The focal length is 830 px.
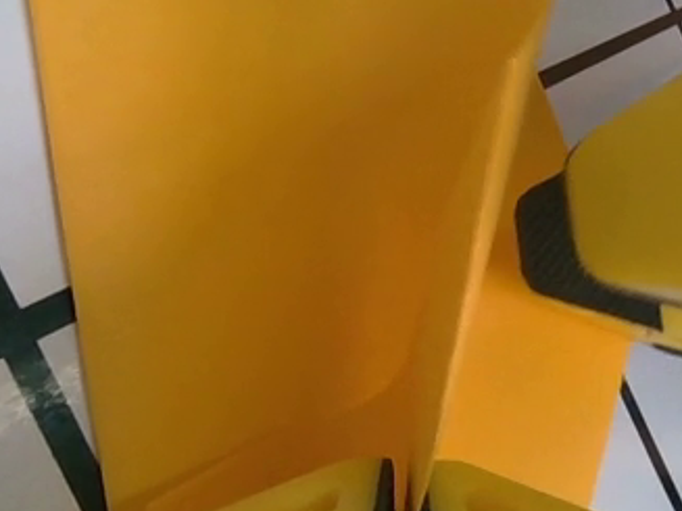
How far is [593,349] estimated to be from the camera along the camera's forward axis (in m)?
0.15

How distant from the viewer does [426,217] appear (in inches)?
5.48

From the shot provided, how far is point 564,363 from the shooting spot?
0.479 ft

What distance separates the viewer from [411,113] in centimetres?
14.2

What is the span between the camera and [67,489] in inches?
3.70

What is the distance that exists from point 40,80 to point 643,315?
0.09 m

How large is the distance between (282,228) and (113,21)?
1.43 inches

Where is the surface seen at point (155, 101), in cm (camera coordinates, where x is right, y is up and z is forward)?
(-2.5, 2.1, 11.1)

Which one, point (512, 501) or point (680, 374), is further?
point (680, 374)

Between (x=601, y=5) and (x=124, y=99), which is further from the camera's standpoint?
(x=601, y=5)

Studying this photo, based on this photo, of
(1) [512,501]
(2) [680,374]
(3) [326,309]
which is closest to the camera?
(1) [512,501]

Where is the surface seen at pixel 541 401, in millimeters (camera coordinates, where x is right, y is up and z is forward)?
(34, -25, 141)

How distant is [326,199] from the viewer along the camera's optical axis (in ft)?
0.41

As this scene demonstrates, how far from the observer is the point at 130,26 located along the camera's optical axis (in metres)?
0.11

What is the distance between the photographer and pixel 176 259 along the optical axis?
0.11 m

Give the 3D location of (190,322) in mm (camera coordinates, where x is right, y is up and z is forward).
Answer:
(-19, -8, 108)

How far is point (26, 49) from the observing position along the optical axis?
0.334 feet

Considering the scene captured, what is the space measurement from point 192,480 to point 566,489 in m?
0.07

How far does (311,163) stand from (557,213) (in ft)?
0.12

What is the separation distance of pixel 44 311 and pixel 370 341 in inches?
1.90

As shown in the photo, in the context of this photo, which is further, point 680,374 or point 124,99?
point 680,374

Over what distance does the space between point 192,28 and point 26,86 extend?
2.7cm

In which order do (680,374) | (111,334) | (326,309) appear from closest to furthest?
(111,334), (326,309), (680,374)
